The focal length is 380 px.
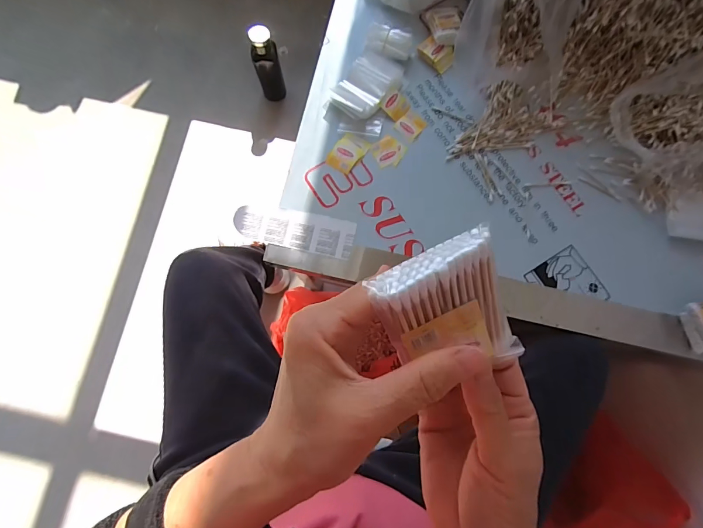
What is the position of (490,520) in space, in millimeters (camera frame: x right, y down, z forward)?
(72, 132, 194)

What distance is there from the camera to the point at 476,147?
0.586m

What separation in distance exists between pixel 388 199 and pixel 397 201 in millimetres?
16

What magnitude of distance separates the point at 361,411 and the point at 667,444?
0.855 metres

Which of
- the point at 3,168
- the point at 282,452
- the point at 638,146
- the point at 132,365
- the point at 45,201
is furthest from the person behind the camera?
the point at 45,201

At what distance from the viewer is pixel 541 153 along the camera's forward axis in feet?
1.939

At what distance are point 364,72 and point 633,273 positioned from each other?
0.515 meters

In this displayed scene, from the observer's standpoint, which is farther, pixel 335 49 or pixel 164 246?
pixel 164 246

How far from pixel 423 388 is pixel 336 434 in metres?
0.043

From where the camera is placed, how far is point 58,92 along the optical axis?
112.8cm

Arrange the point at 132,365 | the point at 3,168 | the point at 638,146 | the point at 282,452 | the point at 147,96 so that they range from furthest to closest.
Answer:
the point at 3,168
the point at 147,96
the point at 132,365
the point at 638,146
the point at 282,452

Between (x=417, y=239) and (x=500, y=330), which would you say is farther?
(x=417, y=239)

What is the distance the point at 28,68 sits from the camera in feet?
3.840

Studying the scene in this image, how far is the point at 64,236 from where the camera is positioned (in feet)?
5.246

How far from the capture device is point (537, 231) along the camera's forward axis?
1.863 ft

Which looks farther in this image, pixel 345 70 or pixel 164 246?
pixel 164 246

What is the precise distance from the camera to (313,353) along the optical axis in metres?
0.172

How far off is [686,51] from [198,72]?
1.129 metres

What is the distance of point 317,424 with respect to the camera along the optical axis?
0.167 meters

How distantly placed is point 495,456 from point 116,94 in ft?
4.559

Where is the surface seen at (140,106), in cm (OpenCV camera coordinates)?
(-63.4, -47.1, 112.5)

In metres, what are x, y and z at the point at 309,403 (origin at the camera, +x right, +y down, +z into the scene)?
(-0.019, 0.063, 0.169)

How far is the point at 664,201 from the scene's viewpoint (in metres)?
0.562
